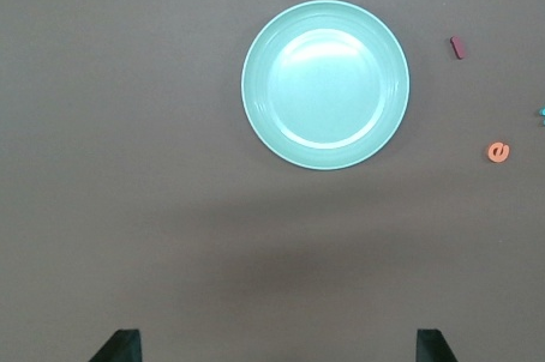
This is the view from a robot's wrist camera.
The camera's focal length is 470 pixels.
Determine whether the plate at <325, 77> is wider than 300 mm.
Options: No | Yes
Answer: No
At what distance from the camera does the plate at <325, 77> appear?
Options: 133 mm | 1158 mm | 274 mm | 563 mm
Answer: 563 mm
